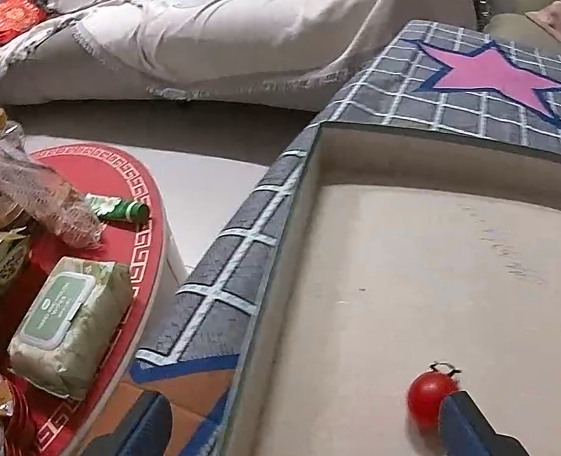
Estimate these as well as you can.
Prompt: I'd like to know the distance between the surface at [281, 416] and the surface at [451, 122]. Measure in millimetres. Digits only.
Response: 273

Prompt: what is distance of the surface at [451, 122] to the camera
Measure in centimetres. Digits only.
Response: 31.2

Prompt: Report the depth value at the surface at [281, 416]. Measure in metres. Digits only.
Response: 0.151

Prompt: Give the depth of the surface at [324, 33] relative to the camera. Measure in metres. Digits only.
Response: 0.922

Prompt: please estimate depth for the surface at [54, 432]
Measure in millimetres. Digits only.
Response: 335

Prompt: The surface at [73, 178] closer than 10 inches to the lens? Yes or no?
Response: No.

